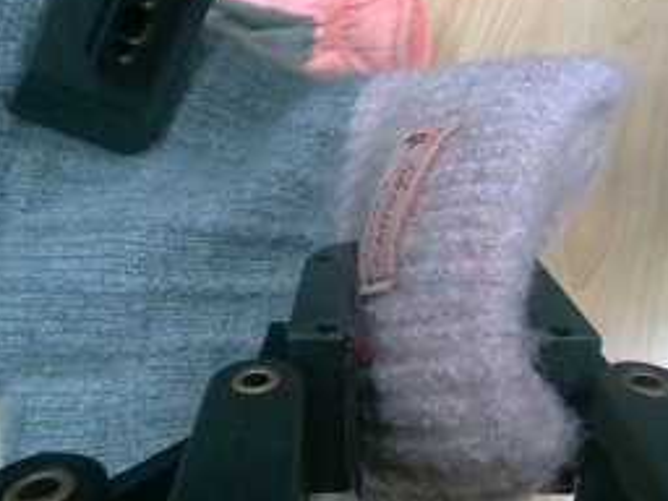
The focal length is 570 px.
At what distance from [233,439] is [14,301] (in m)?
0.082

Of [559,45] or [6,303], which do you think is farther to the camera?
[559,45]

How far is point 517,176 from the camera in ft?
0.299

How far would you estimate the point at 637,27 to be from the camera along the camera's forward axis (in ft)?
1.139

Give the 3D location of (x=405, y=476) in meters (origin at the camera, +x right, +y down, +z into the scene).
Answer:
(0.011, 0.034, 0.084)

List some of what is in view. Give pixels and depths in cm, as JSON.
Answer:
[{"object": "fluffy pink cuff", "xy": [465, 285], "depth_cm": 8.4}]

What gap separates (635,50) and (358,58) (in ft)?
0.553

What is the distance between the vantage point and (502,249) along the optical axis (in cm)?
8.4

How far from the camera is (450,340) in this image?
0.082 metres

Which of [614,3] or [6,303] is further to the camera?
[614,3]

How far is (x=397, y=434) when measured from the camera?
0.084 meters

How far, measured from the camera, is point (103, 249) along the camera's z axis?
12.0 cm

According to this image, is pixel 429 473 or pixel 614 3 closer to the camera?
pixel 429 473

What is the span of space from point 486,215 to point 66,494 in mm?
67

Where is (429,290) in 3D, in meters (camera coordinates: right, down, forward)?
(0.015, 0.006, 0.088)

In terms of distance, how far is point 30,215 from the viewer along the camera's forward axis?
124mm

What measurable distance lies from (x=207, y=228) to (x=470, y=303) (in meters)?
0.068

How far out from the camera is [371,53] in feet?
1.090
